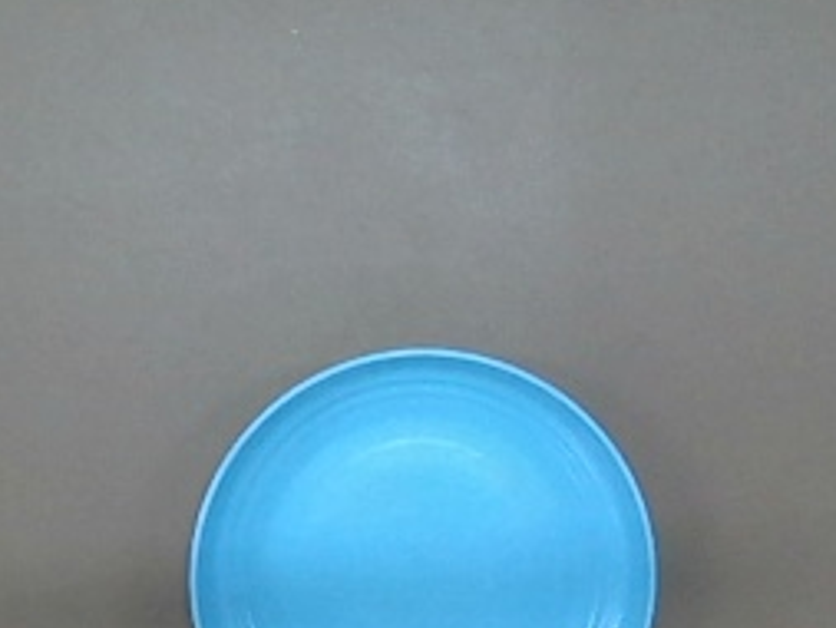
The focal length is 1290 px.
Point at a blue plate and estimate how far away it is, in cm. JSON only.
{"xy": [421, 553], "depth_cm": 56.3}
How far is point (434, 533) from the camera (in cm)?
56.2
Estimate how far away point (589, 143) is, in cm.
55.0
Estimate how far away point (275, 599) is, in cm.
56.4
